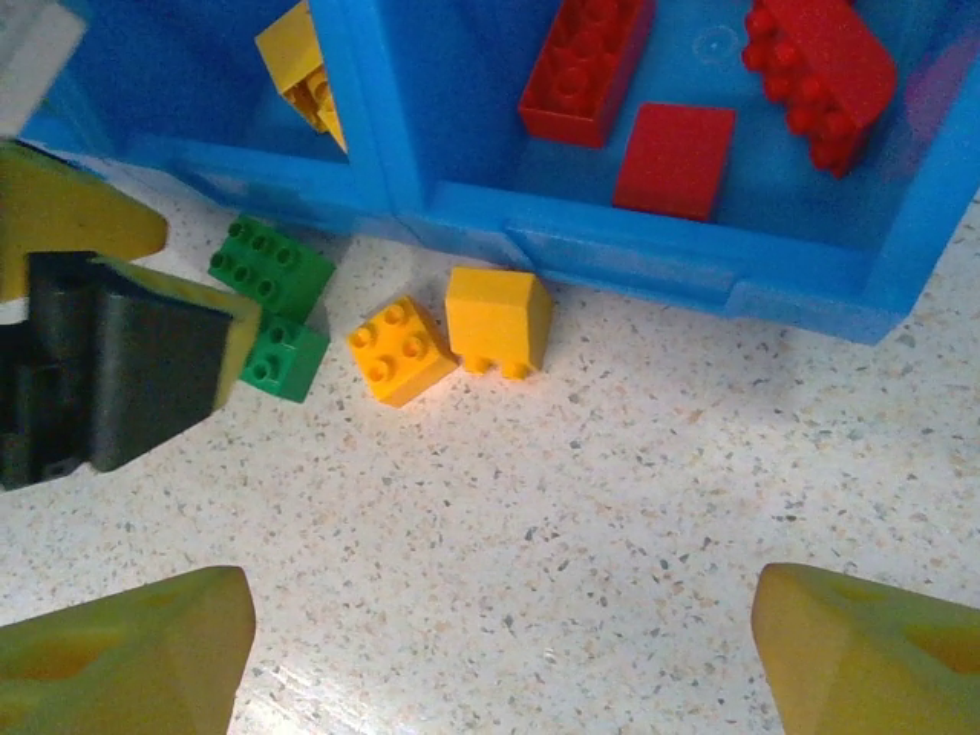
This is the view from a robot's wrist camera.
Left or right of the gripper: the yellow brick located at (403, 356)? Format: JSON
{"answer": "left"}

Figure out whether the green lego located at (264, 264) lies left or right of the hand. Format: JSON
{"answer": "left"}

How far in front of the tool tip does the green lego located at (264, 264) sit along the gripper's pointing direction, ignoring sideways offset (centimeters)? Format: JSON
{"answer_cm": 19.0}

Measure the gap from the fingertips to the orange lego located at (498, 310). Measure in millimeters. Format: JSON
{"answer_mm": 130}

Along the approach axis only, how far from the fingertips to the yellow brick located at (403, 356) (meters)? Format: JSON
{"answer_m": 0.138}

